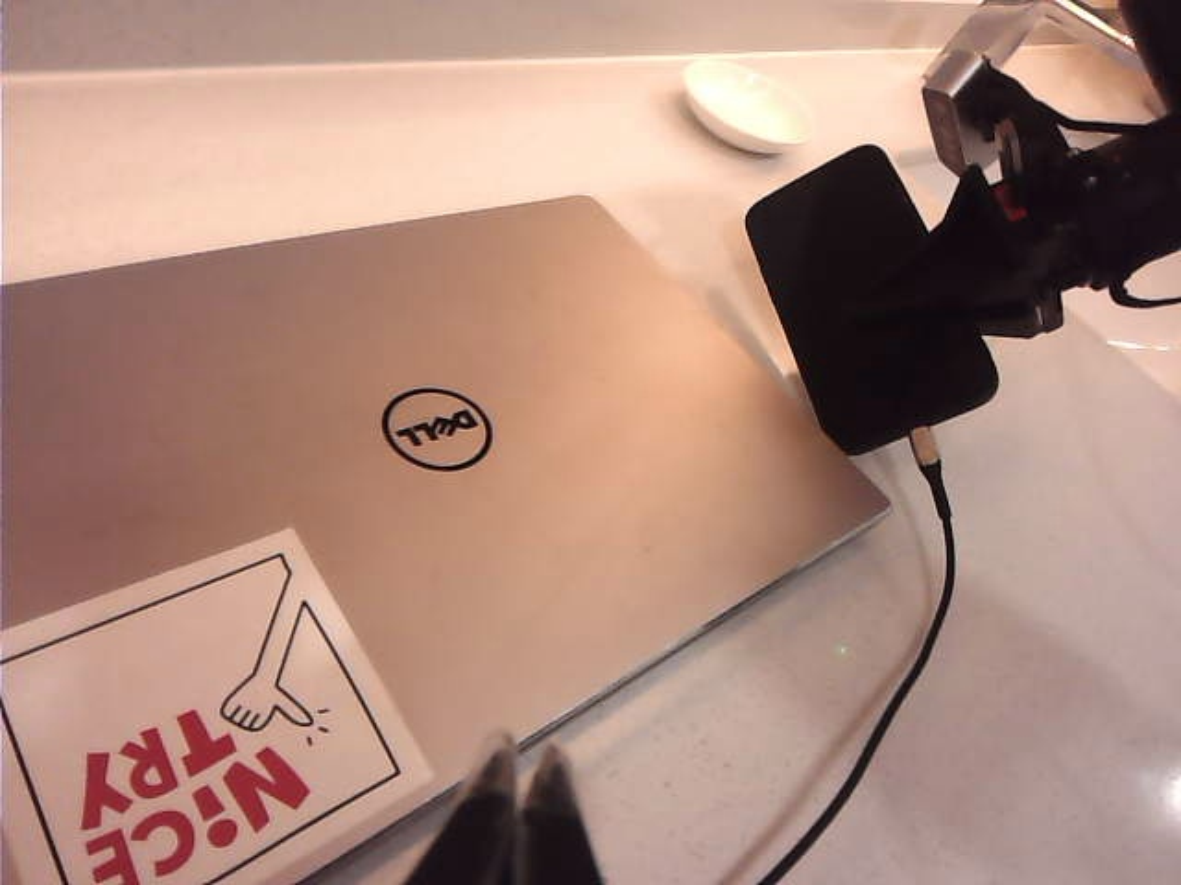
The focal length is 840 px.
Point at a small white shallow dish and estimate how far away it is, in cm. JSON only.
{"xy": [746, 106], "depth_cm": 61.8}
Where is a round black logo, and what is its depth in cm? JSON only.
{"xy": [438, 430], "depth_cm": 30.8}
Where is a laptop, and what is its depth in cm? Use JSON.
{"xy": [405, 461], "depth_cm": 29.4}
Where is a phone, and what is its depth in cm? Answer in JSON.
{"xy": [868, 294], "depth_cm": 40.6}
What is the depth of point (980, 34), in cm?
76.0
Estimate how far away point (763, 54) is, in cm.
71.4
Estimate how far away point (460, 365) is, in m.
0.333
